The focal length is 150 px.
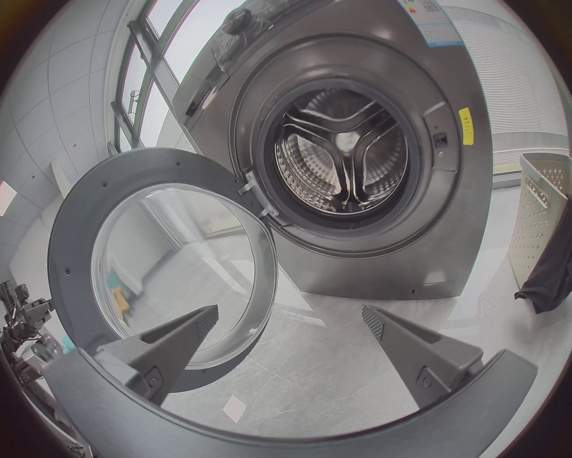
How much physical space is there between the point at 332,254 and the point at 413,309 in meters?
0.326

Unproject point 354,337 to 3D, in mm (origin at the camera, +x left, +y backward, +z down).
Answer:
(-211, -397, 340)

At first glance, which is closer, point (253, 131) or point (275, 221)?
point (253, 131)

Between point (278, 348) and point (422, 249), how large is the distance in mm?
556

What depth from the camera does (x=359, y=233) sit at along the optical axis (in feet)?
1.055

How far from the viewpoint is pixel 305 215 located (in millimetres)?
391

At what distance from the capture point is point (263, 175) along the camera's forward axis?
0.333 m

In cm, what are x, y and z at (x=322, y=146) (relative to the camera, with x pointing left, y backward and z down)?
(-12.7, -49.6, -28.8)

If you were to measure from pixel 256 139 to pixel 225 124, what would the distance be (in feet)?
0.272

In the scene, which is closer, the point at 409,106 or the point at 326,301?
the point at 409,106

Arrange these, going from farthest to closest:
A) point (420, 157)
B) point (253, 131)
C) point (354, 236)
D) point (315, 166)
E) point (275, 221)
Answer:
point (315, 166), point (275, 221), point (354, 236), point (253, 131), point (420, 157)

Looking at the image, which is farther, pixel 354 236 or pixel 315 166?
pixel 315 166

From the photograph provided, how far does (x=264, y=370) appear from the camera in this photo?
0.426 meters

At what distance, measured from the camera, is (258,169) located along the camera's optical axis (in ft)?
1.085

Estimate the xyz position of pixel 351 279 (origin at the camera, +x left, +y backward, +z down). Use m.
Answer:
(-0.194, -0.430, 0.152)

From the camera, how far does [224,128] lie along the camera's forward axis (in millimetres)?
287

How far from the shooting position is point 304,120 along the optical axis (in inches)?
18.25

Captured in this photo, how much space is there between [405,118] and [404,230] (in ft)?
0.682

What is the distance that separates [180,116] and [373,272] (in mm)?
654

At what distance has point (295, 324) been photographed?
21.23 inches

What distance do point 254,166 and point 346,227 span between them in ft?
0.833

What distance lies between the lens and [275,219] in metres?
0.422

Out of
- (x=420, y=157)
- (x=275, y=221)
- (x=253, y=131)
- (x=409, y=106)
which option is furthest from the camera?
(x=275, y=221)
